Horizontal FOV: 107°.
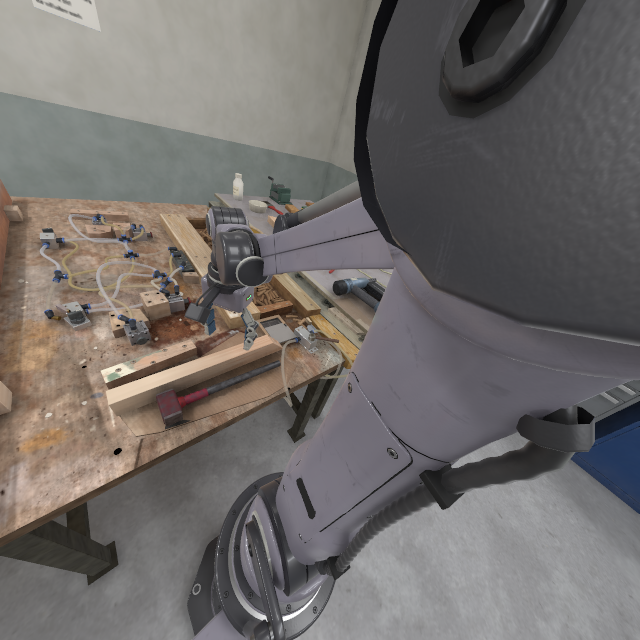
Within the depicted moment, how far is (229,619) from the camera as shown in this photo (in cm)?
26.6

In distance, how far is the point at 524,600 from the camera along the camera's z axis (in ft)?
3.412

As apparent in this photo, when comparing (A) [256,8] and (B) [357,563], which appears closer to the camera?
(B) [357,563]

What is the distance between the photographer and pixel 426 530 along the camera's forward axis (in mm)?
1145

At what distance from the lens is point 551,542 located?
1.245 m

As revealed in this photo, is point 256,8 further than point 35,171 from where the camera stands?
Yes

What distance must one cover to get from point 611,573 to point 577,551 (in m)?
0.157

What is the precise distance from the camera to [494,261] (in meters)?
0.023

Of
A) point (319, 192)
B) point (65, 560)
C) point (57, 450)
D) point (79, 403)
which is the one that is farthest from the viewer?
point (319, 192)

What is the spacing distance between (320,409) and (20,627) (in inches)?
46.78

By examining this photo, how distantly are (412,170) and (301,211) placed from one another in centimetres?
24.3

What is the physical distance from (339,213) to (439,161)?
0.399 ft

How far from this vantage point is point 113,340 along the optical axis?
625 mm

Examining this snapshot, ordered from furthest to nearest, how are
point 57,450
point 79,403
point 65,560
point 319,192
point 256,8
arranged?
1. point 319,192
2. point 256,8
3. point 65,560
4. point 79,403
5. point 57,450

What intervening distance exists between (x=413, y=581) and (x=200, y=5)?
375.2cm

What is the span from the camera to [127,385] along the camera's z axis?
0.493 m

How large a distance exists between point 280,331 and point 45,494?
1.848 feet

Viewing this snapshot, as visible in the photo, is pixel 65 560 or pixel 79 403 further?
pixel 65 560

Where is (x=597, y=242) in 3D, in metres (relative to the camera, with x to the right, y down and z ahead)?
(0.020, -0.006, 0.017)

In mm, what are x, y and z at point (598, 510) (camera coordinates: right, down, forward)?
(1714, 1173, 1448)

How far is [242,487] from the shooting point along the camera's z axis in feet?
3.579

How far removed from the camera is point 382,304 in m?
0.079

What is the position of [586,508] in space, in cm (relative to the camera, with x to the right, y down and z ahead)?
(162.9, 115.2, 143.9)
